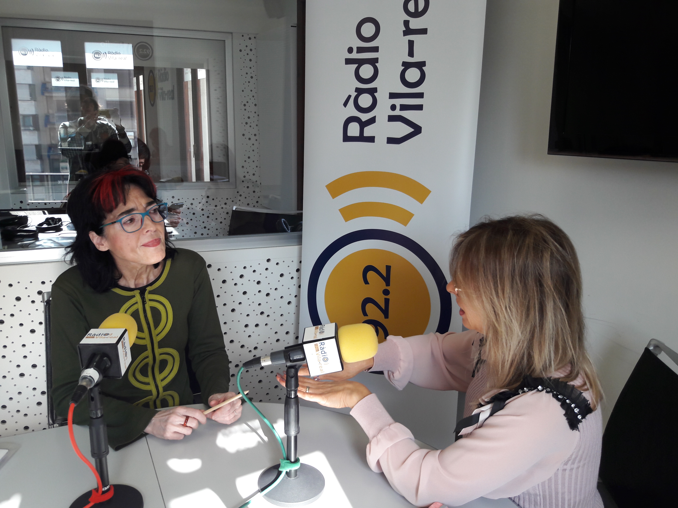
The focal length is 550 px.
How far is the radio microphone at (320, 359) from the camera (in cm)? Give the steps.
Opposite edges: (334, 322), (266, 499)
True span parallel to the image plane ≈ 36.1 cm
Span in pixels = √((334 - 266)² + (499 - 322)²) = 190 px
Distance = focal length × true span / span in pixels = 550 × 36.1 / 190 = 104.5 cm
